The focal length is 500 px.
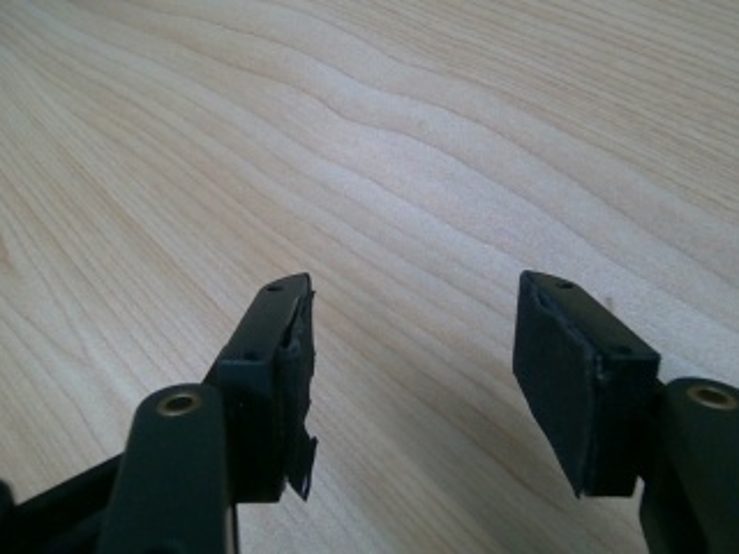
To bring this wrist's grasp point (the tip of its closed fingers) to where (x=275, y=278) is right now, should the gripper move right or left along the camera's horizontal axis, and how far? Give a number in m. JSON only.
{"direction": "left", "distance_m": 0.036}

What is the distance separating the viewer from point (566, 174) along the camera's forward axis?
138 mm

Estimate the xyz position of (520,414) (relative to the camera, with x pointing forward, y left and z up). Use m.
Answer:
(0.117, -0.036, -0.032)

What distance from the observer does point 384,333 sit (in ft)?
0.430

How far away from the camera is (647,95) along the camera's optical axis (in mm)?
143

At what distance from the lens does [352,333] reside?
0.435ft

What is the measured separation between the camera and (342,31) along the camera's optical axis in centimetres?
17.6

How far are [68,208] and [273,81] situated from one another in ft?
0.266

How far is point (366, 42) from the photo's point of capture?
17.1cm

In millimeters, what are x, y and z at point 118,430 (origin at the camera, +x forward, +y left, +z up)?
(135, 67, -41)

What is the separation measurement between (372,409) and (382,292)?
31 mm

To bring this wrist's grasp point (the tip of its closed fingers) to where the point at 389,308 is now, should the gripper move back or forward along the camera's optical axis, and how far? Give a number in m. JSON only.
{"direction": "forward", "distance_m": 0.021}

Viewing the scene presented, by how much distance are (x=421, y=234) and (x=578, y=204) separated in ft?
0.141

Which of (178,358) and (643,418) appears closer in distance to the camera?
(643,418)

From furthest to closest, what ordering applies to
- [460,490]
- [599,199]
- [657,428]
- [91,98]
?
[91,98] > [599,199] > [460,490] > [657,428]

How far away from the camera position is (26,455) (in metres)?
0.137

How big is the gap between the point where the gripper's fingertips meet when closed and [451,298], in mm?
22

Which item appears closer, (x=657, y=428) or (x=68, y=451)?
(x=657, y=428)

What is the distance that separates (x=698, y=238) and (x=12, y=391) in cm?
19.2

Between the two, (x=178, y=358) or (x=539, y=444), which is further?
(x=178, y=358)

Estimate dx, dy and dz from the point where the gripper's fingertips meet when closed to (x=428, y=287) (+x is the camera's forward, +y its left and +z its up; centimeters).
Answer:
(2.1, -0.6, 0.4)

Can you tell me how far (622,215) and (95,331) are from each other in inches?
5.95

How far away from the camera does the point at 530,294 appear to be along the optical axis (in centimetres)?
9.0

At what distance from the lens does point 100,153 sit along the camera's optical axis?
0.573 ft

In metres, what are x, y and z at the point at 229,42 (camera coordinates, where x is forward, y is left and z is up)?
(0.184, 0.051, 0.086)

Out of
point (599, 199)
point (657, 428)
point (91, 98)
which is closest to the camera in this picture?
point (657, 428)

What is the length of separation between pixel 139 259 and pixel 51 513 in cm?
10.6
